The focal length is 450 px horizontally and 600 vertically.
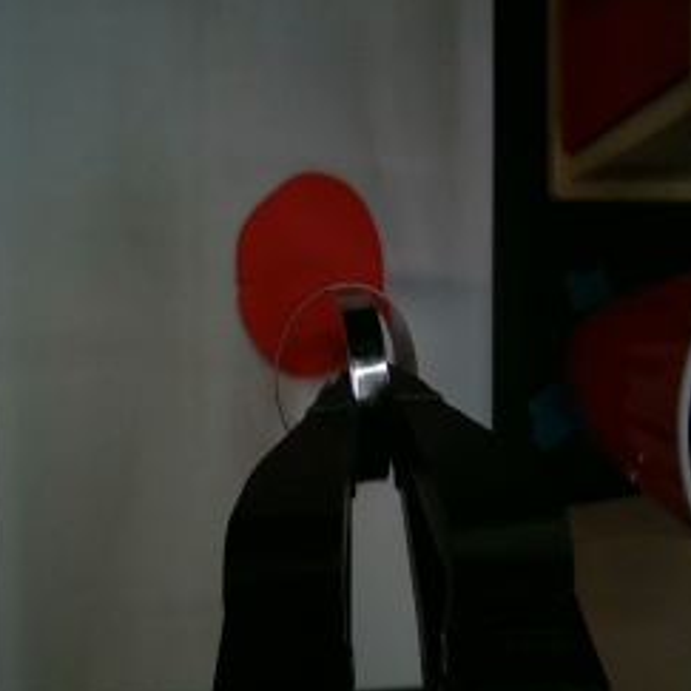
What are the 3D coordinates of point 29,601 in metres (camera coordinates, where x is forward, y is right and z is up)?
(0.241, -0.172, -0.105)

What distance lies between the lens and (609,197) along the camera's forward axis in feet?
0.861

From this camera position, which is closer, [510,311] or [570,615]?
[570,615]

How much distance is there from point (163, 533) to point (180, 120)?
6.76 inches

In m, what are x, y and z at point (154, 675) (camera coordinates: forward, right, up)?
(0.248, -0.107, -0.138)

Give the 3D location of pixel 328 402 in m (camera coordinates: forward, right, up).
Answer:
(0.116, -0.004, -0.011)

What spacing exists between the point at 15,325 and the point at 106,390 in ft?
0.179

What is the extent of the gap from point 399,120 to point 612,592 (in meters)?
0.249

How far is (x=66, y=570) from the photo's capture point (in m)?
0.243

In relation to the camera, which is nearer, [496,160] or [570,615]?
[570,615]

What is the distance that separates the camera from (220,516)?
0.250m

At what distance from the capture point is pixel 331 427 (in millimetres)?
103

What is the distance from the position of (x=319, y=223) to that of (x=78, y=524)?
18.3cm

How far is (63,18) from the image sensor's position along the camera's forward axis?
237 mm

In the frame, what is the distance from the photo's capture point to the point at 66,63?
238 mm

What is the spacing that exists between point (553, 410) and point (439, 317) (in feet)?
0.268

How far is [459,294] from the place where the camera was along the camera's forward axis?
25.9cm

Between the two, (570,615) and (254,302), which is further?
(254,302)

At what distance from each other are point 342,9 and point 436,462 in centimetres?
22.9

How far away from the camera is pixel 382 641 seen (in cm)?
26.0

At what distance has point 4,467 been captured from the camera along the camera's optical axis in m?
0.239
